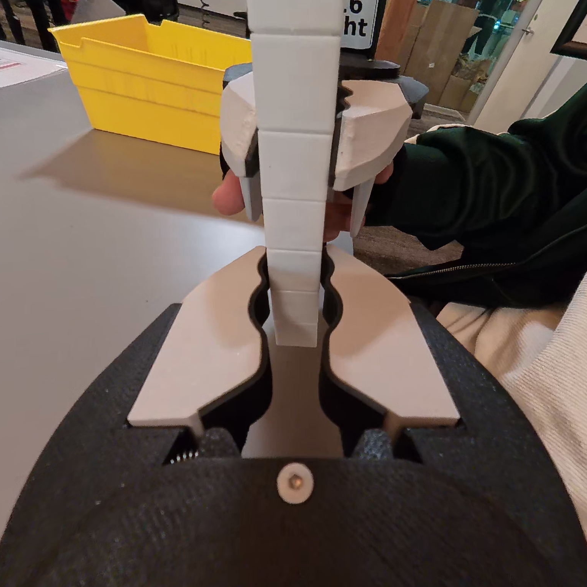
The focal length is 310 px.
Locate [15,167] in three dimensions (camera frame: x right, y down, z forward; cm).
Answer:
(-28.1, -12.9, 31.1)

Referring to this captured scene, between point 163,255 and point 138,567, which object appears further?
point 163,255

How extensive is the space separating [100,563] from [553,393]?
245mm

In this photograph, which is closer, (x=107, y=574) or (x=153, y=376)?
(x=107, y=574)

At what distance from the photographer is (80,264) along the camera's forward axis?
0.24 meters

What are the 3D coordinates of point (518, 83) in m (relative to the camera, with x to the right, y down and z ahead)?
(2.097, -1.957, 2.677)

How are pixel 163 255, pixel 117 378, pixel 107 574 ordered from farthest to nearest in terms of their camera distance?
pixel 163 255, pixel 117 378, pixel 107 574

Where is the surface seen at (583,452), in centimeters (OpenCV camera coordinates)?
(16.3, 8.8, 17.5)

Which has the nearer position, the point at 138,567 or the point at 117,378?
the point at 138,567

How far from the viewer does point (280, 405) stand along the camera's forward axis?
7.71 inches

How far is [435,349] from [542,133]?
31.8cm

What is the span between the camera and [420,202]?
0.26m

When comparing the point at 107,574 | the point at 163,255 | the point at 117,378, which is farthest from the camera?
the point at 163,255

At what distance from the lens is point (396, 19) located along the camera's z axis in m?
2.09

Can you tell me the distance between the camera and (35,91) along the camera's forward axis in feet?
1.44

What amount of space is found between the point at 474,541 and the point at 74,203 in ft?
1.17

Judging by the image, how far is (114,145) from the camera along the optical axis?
1.227 ft

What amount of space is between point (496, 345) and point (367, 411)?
26.0 cm

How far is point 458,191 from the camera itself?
26.4 centimetres

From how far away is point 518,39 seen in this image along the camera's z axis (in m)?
2.72

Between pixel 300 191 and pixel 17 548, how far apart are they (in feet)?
0.30

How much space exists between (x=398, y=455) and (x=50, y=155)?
0.44 metres

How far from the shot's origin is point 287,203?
9.4 centimetres
